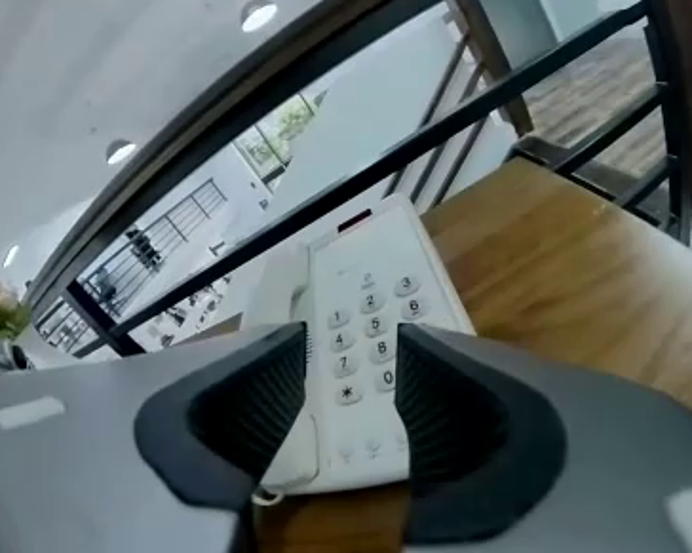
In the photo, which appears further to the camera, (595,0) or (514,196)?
(595,0)

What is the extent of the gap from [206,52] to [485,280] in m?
5.46

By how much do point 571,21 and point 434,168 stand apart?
276.7cm

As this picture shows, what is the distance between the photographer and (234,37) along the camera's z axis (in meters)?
3.43

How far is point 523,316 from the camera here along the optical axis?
231mm

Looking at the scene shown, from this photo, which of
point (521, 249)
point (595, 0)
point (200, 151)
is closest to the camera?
point (521, 249)

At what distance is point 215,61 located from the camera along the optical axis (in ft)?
12.27

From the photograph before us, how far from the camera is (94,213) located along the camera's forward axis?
50.0cm

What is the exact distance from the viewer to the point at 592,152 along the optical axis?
0.47m

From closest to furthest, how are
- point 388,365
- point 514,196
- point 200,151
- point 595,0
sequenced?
point 388,365, point 514,196, point 200,151, point 595,0

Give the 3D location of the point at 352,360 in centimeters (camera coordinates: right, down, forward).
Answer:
(0.5, 7.0, 24.7)

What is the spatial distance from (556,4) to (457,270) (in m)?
3.87

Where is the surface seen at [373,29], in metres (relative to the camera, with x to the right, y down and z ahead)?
(0.042, -0.369, 0.327)

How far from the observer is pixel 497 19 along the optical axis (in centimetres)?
203.7

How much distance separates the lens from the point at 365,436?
208 mm

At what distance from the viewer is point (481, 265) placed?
0.987 feet

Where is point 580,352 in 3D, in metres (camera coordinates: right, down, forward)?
(0.166, 0.066, 0.181)

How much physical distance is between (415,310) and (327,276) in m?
0.11

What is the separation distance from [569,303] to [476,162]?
1.80 metres

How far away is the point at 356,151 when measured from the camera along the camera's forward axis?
1821 millimetres

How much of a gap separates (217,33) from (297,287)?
5.23 m
